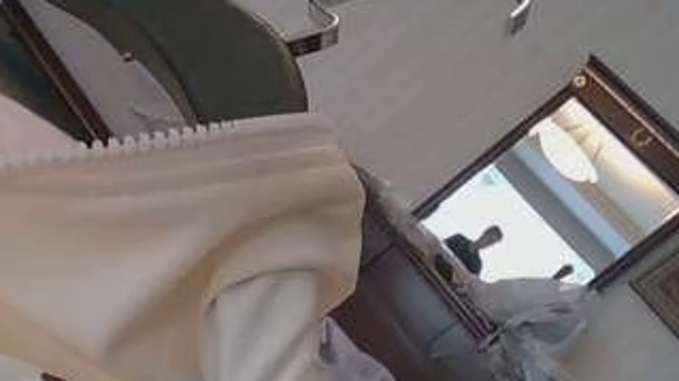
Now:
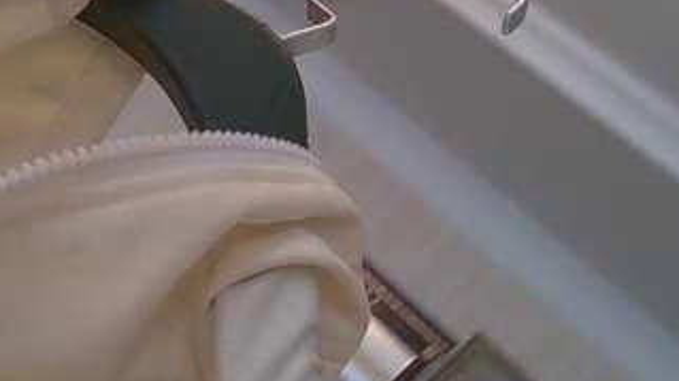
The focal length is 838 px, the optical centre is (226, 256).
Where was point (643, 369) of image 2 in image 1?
out of view
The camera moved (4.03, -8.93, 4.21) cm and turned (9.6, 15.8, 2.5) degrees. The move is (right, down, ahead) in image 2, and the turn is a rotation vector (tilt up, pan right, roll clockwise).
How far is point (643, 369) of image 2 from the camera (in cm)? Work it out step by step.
Same point in image 1: out of view, so can't triangulate
Depth ≈ 264.1 cm
